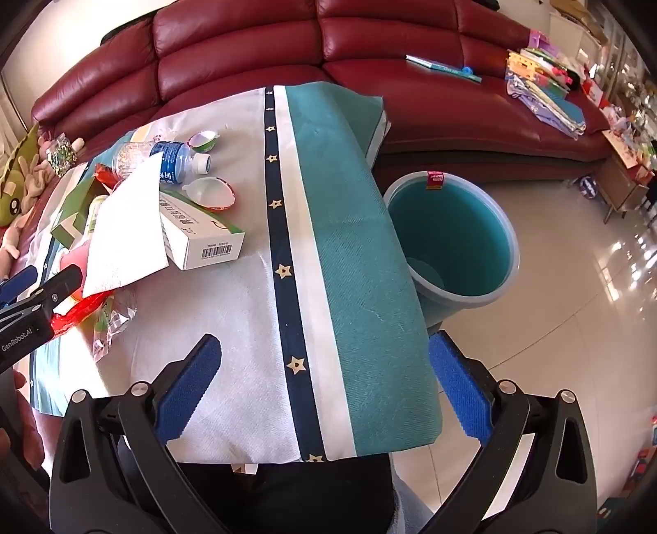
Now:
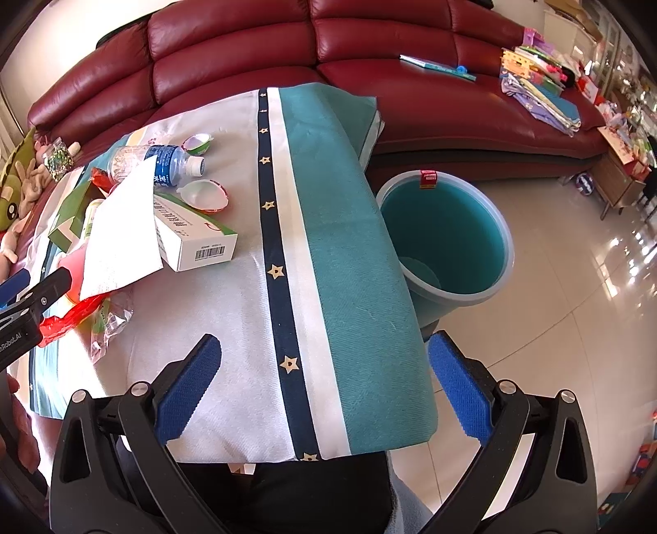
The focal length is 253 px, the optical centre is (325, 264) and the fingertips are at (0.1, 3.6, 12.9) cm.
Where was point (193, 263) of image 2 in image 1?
[199, 261]
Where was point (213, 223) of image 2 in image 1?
[220, 221]
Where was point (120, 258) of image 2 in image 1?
[125, 256]
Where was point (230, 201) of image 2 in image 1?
[237, 199]
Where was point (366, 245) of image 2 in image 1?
[373, 245]
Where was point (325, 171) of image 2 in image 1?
[333, 170]
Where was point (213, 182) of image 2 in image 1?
[220, 180]
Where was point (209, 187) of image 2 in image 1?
[215, 184]
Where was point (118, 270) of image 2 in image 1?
[122, 268]
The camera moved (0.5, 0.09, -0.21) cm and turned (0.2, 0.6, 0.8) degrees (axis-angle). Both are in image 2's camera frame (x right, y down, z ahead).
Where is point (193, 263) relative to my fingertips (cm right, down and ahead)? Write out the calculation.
Match in image 1: (199, 261)
Lens distortion: too large to triangulate
Estimated depth: about 19.9 cm
Right of the camera: about -11.5 cm
Down from the camera: about -0.1 cm
Offset = (right, down, depth) - fingertips = (-11.5, -0.1, 19.9) - (0.1, 3.6, 12.9) = (-11.6, -3.7, 7.0) cm
Between the fingers? no
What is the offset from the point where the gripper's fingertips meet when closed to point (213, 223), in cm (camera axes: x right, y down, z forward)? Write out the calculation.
Match in image 1: (220, 221)
Lens distortion: small
With the camera's turn undone = (220, 221) rotated by (-0.2, -0.6, -0.8) degrees = (216, 223)
Disparity in x = 216 - 213 = 3 px, too small to triangulate
Estimated depth: about 23.7 cm
Right of the camera: about -11.4 cm
Down from the camera: about -4.2 cm
Offset = (right, down, depth) - fingertips = (-11.4, -4.2, 23.7) - (0.1, 3.6, 12.9) = (-11.5, -7.8, 10.8) cm
Between the fingers? no
